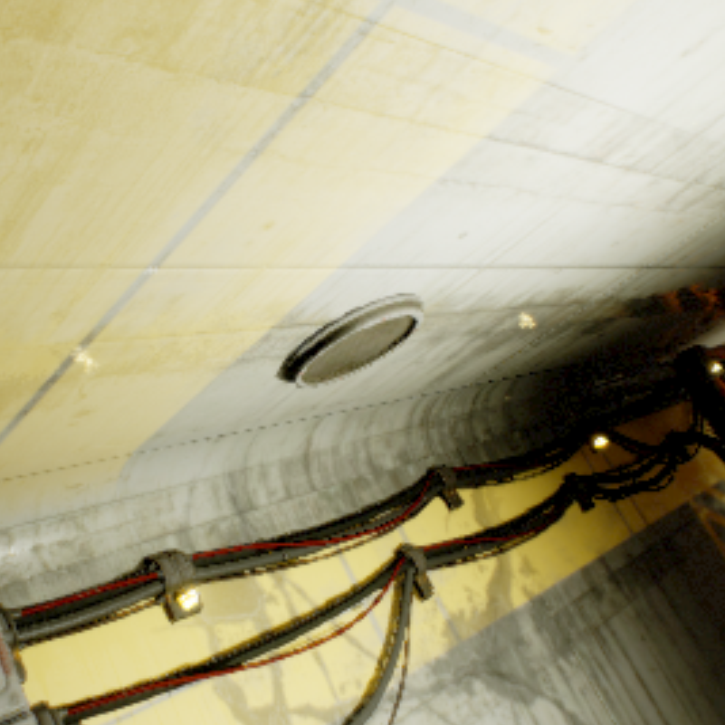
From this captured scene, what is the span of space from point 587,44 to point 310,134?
3.51 ft

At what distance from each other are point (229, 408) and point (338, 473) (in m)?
1.81

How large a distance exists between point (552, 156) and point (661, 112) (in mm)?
573

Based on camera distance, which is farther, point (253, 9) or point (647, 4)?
point (647, 4)

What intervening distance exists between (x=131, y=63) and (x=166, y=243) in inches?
34.9

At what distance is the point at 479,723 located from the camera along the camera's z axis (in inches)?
240

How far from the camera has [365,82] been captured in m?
2.56

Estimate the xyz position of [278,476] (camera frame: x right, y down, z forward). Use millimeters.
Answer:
(-611, 788, 5937)

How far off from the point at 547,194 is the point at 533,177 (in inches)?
11.9

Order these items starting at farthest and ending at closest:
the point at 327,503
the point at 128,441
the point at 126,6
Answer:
the point at 327,503, the point at 128,441, the point at 126,6

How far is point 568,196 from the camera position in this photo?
14.5 feet

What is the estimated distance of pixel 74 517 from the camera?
4.56 metres

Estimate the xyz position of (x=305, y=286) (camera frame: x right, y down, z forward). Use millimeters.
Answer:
(-268, -325, 3749)

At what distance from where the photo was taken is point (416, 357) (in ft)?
19.2

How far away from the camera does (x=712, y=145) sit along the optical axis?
191 inches

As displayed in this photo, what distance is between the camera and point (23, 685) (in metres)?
3.96

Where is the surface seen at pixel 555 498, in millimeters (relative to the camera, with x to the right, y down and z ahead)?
(1731, 1272, 8377)

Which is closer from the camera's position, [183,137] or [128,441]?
[183,137]

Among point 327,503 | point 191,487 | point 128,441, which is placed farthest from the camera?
point 327,503

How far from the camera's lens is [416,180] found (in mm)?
3357

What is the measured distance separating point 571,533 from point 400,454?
2219mm

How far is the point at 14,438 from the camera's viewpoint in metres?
3.63
